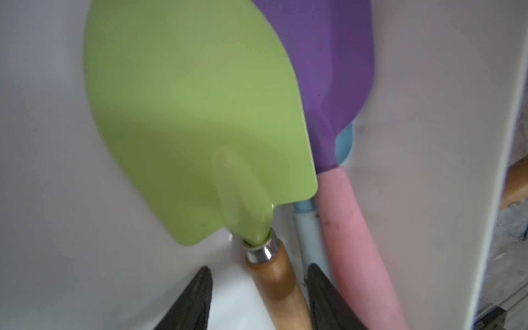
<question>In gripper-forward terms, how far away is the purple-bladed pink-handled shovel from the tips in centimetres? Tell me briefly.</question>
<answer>Something like 3.9 cm.</answer>
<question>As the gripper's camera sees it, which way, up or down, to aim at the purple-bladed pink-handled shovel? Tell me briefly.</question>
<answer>Up in the wrist-cam view.</answer>
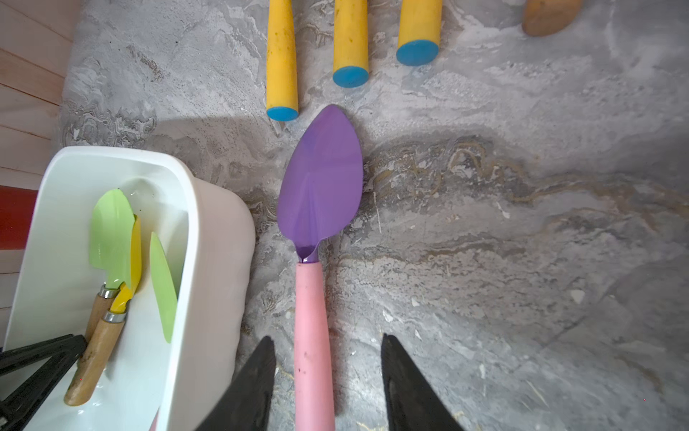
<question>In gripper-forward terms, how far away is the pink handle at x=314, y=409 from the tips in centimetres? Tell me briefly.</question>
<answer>Something like 1.8 cm.</answer>
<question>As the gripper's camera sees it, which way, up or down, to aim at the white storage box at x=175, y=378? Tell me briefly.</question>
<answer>Down in the wrist-cam view.</answer>
